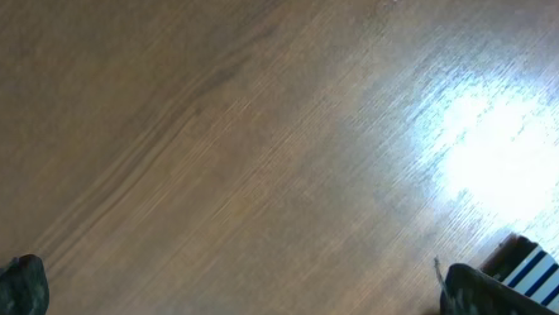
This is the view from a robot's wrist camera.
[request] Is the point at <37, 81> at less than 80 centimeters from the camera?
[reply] Yes.
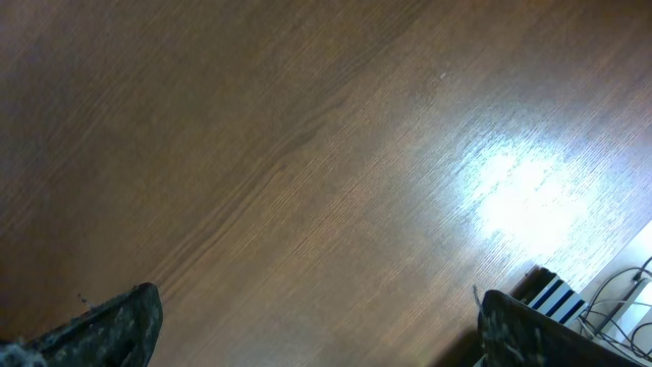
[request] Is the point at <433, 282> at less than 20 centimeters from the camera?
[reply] No.
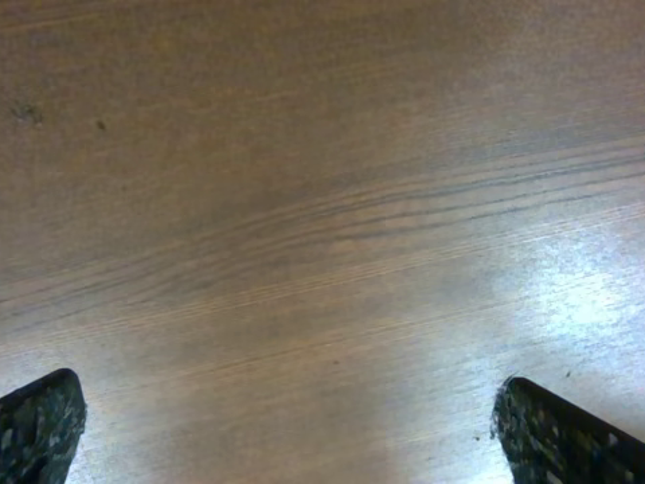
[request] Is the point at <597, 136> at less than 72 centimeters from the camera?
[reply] Yes.
